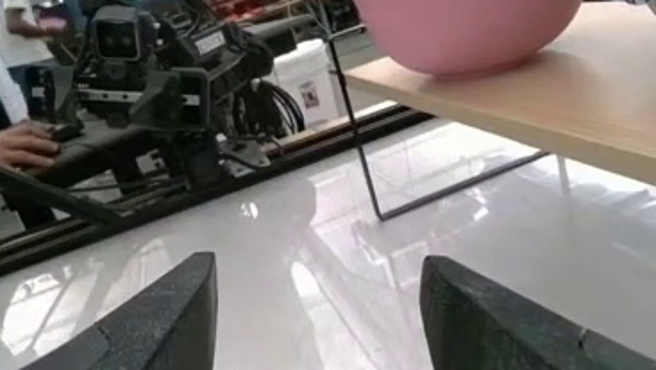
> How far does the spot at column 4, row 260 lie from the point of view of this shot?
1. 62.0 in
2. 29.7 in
2
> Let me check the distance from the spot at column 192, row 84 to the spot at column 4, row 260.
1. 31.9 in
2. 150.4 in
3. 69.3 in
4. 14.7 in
4
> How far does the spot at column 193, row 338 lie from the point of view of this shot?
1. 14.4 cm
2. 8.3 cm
2
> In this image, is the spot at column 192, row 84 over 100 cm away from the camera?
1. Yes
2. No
2
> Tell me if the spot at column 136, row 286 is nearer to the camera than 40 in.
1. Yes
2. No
1
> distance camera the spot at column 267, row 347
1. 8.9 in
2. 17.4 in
2
